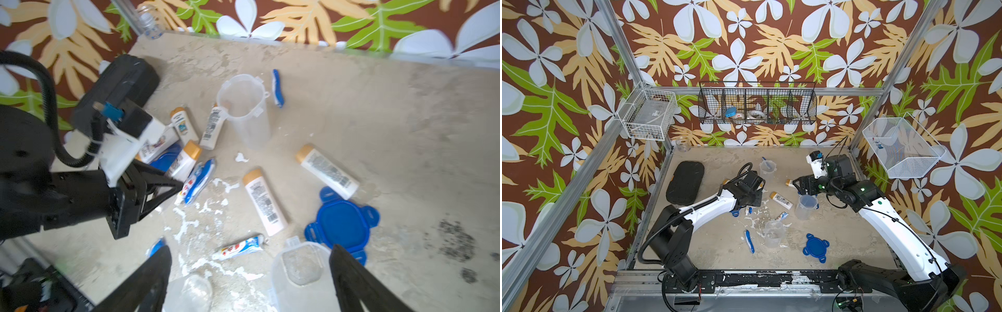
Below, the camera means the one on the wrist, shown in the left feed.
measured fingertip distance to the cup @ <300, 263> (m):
0.27
